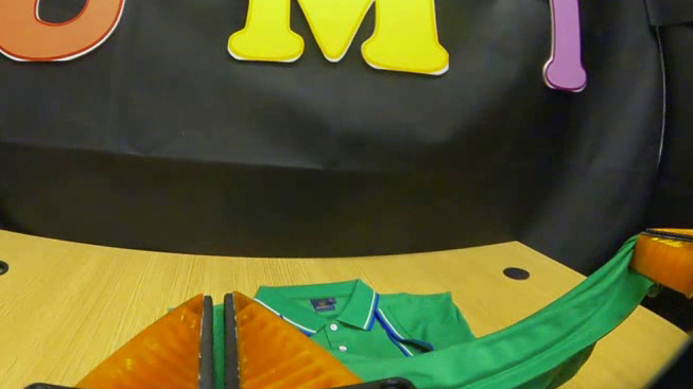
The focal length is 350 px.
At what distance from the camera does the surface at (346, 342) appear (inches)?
13.2 in

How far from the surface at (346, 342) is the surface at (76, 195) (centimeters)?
41.9 cm

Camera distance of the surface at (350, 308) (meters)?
0.394 m

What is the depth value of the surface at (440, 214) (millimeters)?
567 mm

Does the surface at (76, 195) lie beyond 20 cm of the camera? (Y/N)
Y

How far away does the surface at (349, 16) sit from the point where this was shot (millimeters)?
424 mm

